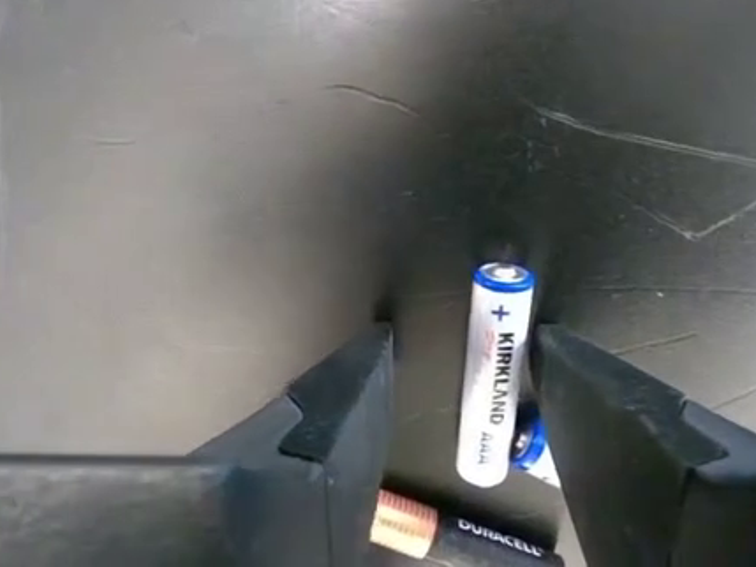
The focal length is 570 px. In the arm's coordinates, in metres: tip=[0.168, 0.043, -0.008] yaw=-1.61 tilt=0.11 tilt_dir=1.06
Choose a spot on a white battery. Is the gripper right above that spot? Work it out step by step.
White battery: at (499, 372)
Where the gripper would land: (465, 355)
Offset right in the picture ≈ 0.006 m
Offset up in the picture ≈ 0.000 m
Picture right, in the arm's axes = (cos(yaw), sin(yaw)) = (cos(-1.61), sin(-1.61)) = (-0.039, -0.999)
Picture up, in the arm's axes = (-sin(yaw), cos(yaw)) = (0.999, -0.039)
Move = offset right × picture right + offset up × picture up = 0.006 × (-0.039, -0.999) + 0.000 × (0.999, -0.039) = (0.000, -0.006) m
Target = tip + move = (0.168, 0.043) + (0.000, -0.006) = (0.168, 0.037) m
Distance to move = √(0.000² + (-0.006)²) = 0.006 m
Lined up (within 0.02 m)? 0.006 < 0.02, so yes
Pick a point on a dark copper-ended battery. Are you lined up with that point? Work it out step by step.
Dark copper-ended battery: at (464, 530)
Where the gripper would land: (465, 355)
Offset right in the picture ≈ 0.001 m
Offset up in the picture ≈ -0.039 m
Picture right, in the arm's axes = (cos(yaw), sin(yaw)) = (cos(-1.61), sin(-1.61)) = (-0.039, -0.999)
Picture up, in the arm's axes = (-sin(yaw), cos(yaw)) = (0.999, -0.039)
Move = offset right × picture right + offset up × picture up = 0.001 × (-0.039, -0.999) + (-0.039) × (0.999, -0.039) = (-0.039, 0.001) m
Target = tip + move = (0.168, 0.043) + (-0.039, 0.001) = (0.129, 0.044) m
Distance to move = √((-0.039)² + 0.001²) = 0.039 m
Lined up (within 0.02 m)? 0.039 ≥ 0.02, so no
